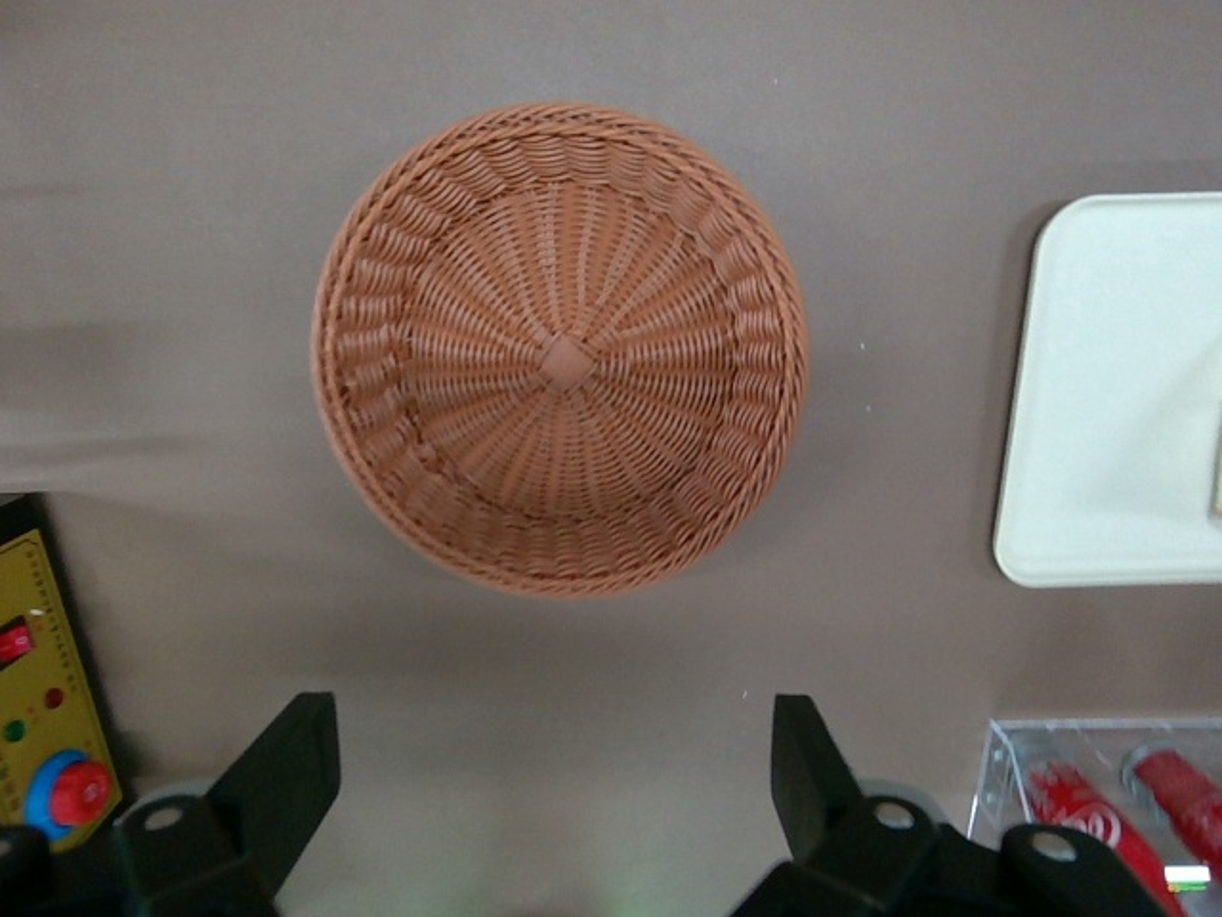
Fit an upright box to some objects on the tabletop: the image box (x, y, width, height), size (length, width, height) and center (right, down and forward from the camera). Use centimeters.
1. round brown wicker basket: [313, 105, 493, 491]; [28.1, 28.0, 5.9]; [-3.0, -6.1, 46.5] cm

